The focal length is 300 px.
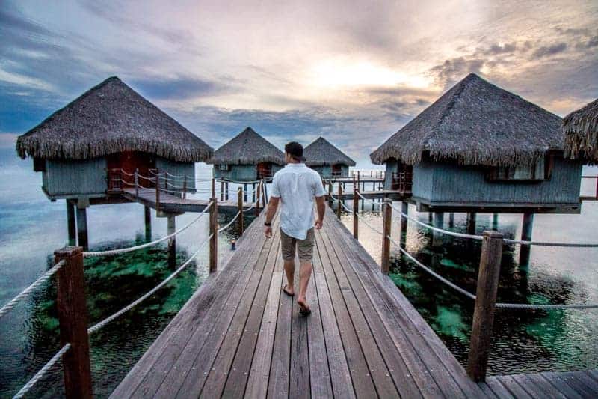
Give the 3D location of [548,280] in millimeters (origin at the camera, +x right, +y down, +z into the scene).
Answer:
(8777, 2842, 10414)

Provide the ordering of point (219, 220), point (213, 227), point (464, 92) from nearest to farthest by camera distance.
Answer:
point (213, 227), point (464, 92), point (219, 220)

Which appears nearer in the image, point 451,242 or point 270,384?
point 270,384

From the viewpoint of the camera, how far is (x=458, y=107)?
12.3 meters

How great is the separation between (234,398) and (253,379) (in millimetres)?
208

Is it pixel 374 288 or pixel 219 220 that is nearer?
pixel 374 288

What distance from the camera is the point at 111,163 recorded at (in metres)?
14.1

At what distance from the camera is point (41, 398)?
16.2 ft

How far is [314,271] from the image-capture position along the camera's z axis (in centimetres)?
452

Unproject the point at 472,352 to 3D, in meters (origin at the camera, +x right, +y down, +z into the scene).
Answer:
(1.31, 1.16, 2.24)

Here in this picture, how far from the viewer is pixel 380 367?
228 cm

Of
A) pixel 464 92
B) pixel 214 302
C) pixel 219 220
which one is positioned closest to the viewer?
pixel 214 302

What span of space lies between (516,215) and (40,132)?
32.7m

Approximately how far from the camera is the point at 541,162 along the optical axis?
11297 millimetres

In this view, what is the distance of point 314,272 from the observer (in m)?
4.46

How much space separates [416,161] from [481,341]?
10.0 metres

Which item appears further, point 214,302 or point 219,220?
point 219,220

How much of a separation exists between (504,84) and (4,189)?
76098 millimetres

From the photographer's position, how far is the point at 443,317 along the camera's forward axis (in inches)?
310

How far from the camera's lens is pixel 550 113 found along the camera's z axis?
41.4 feet

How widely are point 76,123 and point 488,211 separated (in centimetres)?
1787

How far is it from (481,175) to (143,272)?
1338 centimetres

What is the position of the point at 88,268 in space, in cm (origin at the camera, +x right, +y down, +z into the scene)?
(-770, 252, 1083)
